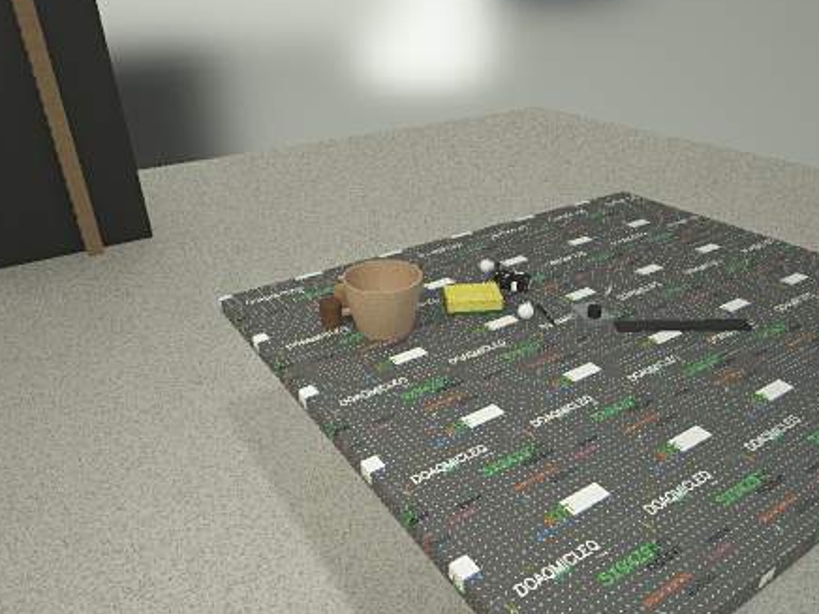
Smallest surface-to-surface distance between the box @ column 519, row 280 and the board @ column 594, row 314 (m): 0.093
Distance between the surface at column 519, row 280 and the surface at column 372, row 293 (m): 0.319
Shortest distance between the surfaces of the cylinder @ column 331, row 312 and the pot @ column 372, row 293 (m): 0.016
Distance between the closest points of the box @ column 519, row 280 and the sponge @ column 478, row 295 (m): 0.037
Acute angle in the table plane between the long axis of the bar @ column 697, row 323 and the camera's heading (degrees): 87
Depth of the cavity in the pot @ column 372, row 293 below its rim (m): 0.086
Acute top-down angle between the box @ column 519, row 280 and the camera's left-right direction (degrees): 26
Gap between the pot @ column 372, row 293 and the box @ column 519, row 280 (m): 0.183
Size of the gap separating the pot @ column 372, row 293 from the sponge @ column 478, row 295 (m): 0.056
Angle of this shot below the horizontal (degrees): 27
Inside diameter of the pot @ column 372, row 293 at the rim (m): 0.121
